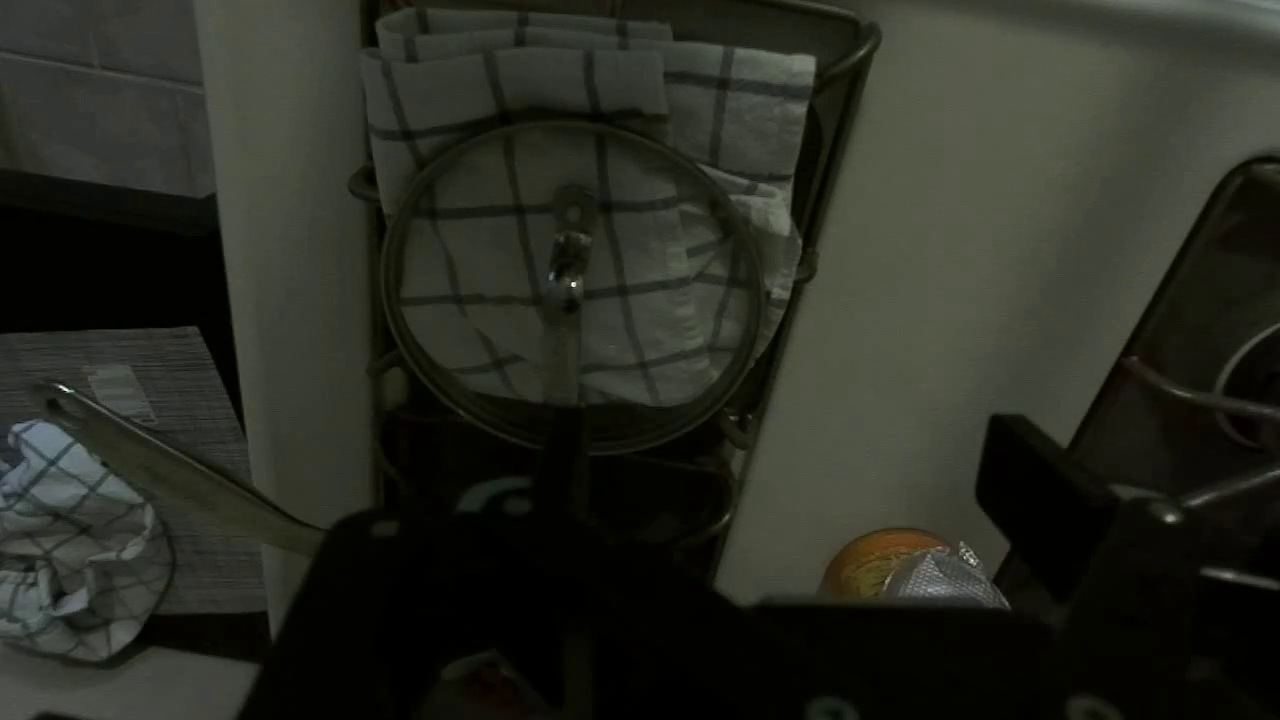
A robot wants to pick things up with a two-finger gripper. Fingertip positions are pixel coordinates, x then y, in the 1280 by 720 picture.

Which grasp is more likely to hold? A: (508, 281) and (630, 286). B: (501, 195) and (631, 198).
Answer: A

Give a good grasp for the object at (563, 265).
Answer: [[524, 279], [615, 286]]

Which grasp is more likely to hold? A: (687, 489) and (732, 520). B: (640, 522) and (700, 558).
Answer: A

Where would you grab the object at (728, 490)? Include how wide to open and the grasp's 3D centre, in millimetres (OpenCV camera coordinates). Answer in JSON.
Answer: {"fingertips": [[670, 493], [730, 532]], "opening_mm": 46, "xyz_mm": [33, 89, 436]}

